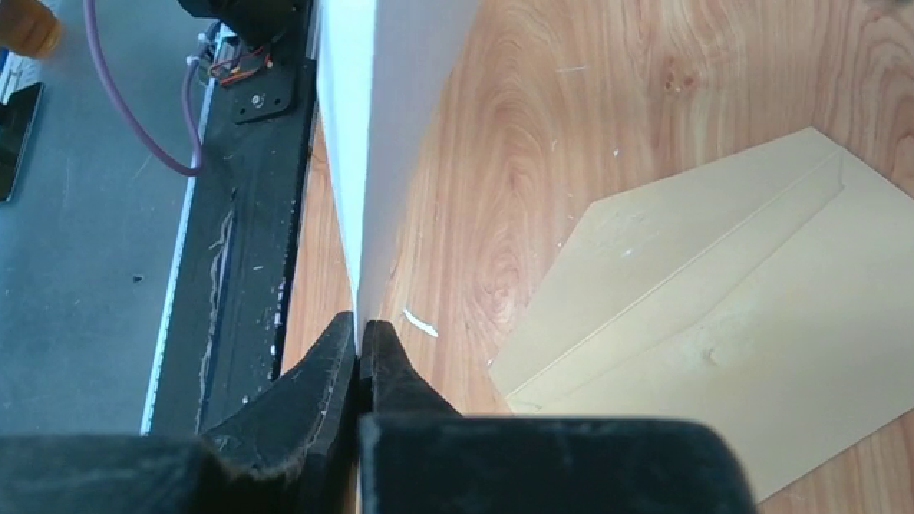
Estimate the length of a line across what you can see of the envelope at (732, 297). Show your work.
Real size ≈ 16.0 cm
Edges: (661, 181), (830, 458)
Size in pixels = √((830 − 661)² + (458 − 181)²) = 324 px
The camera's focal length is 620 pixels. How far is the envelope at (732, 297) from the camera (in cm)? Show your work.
Depth = focal length × real size / size in pixels = 620 × 16.0 / 324 = 30.6 cm
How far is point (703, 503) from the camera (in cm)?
3.1
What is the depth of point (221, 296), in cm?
50.0
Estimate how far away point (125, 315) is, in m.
0.56
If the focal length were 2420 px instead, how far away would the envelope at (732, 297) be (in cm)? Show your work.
Depth = focal length × real size / size in pixels = 2420 × 16.0 / 324 = 119.5 cm
